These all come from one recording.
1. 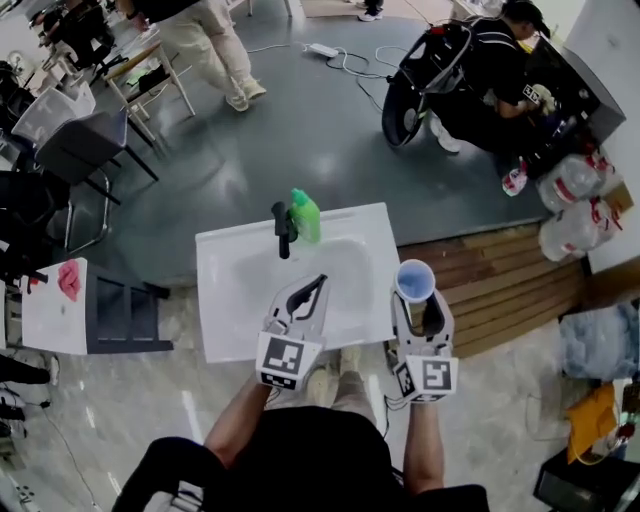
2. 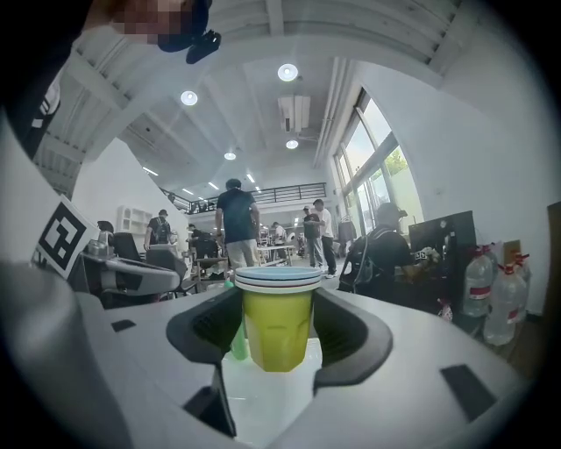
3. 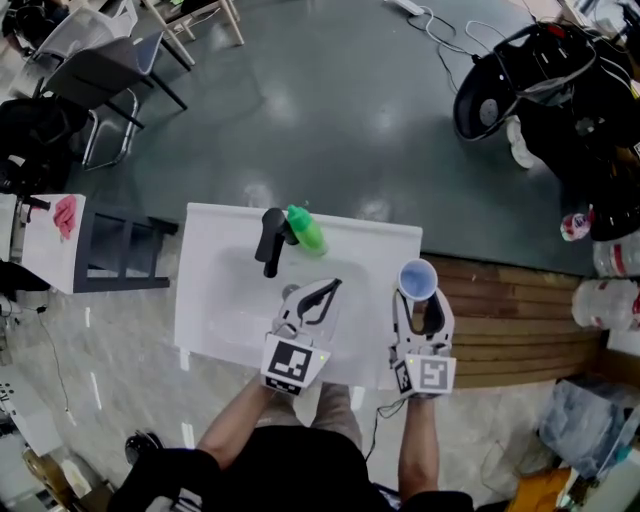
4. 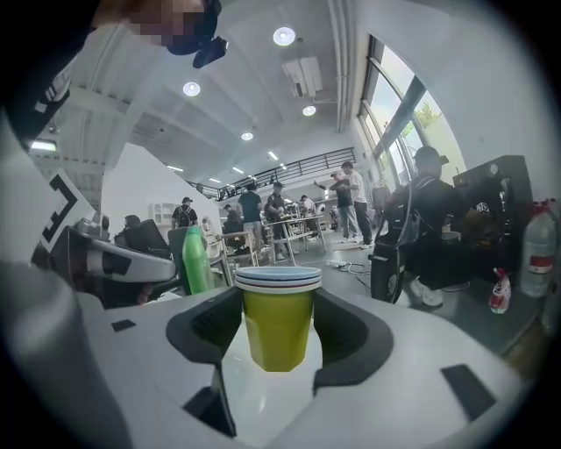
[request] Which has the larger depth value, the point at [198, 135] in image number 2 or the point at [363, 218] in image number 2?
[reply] the point at [198, 135] in image number 2
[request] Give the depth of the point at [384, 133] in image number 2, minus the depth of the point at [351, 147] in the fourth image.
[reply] -8.9 feet
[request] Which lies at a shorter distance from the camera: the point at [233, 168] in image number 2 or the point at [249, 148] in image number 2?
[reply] the point at [249, 148] in image number 2
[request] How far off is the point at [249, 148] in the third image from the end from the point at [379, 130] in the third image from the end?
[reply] 17.6 feet
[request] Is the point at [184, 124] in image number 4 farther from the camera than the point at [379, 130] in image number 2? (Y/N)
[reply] Y
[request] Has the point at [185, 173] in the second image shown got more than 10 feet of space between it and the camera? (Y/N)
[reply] Y
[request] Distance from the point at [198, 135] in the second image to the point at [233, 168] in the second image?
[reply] 8.2 feet
